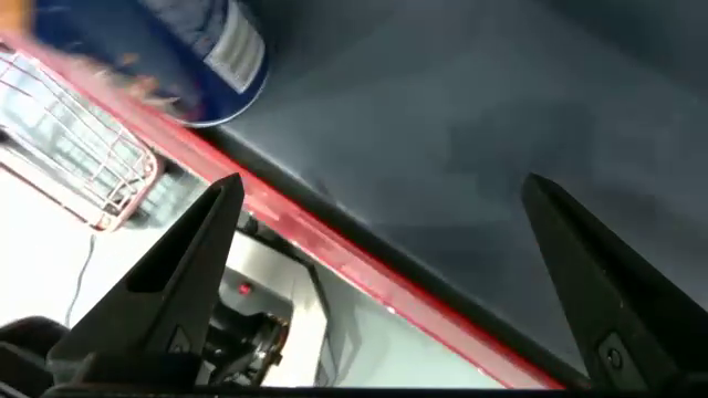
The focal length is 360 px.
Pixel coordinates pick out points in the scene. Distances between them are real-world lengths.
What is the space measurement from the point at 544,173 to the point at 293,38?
0.136 meters

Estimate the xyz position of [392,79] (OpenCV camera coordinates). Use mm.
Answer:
(18, -59, 176)

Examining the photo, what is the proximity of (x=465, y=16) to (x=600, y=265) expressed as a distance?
139 mm

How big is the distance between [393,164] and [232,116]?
0.080 metres

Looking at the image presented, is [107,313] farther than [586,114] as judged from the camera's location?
No

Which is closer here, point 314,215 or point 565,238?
point 565,238

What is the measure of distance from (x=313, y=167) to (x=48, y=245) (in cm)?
138.1

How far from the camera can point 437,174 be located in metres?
0.171

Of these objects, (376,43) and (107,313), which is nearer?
(107,313)

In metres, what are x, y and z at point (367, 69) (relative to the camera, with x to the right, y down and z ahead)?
(0.006, -0.064, 0.177)

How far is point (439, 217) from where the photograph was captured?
16.8 cm

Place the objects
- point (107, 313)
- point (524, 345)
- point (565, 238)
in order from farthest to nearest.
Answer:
point (524, 345)
point (565, 238)
point (107, 313)

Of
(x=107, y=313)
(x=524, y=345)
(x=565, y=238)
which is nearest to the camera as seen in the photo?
(x=107, y=313)

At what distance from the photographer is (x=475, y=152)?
171 mm

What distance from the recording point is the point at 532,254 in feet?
0.543

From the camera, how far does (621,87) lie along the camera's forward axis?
172mm

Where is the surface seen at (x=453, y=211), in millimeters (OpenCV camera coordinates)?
(45, 5, 169)

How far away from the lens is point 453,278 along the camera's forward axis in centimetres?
16.5

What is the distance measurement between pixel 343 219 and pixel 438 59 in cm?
9.0

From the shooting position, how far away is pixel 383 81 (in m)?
0.176

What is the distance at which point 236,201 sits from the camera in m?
0.125

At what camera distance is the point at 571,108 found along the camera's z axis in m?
0.172

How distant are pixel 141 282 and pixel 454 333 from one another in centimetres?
13.1
